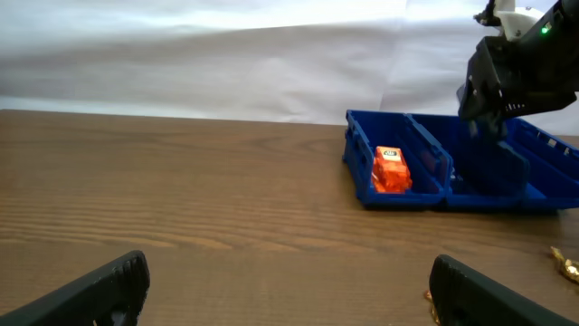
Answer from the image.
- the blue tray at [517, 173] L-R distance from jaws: 28.2 centimetres to the right
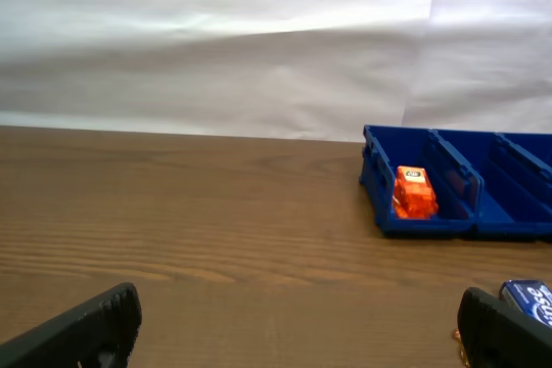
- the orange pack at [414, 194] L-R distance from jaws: 12.7 centimetres to the right
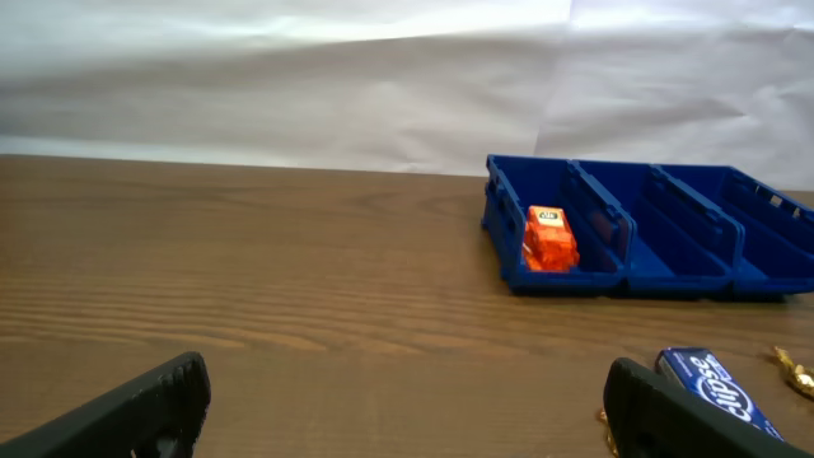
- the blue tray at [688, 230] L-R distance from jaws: 27.7 centimetres to the right
